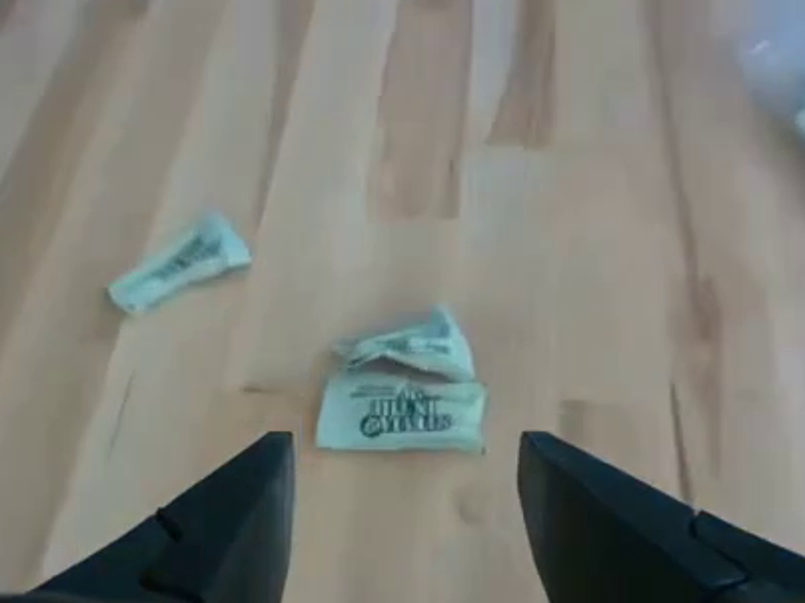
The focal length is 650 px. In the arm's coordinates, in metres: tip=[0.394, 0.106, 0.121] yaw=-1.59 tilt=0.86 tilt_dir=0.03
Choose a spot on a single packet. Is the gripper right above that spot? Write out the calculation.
Single packet: at (180, 264)
Spot straight below the gripper: (412, 587)
Error right in the picture ≈ -0.092 m
Error up in the picture ≈ 0.127 m
Picture right, in the arm's axes = (cos(yaw), sin(yaw)) = (cos(-1.59), sin(-1.59)) = (-0.019, -1.000)
Picture up, in the arm's axes = (-sin(yaw), cos(yaw)) = (1.000, -0.019)
Move = error right × picture right + error up × picture up = -0.092 × (-0.019, -1.000) + 0.127 × (1.000, -0.019) = (0.129, 0.090) m
Goal = tip + move = (0.394, 0.106) + (0.129, 0.090) = (0.523, 0.196) m
Distance to move = √(0.129² + 0.090²) = 0.157 m
Lined up (within 0.02 m)? 0.157 ≥ 0.02, so no
